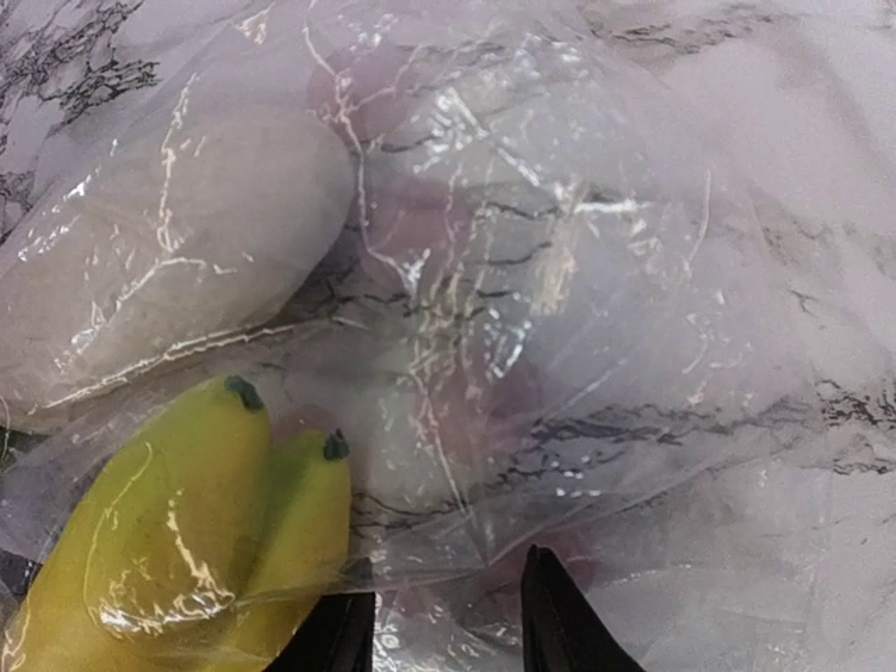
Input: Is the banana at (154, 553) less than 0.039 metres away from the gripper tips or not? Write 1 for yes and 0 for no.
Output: 0
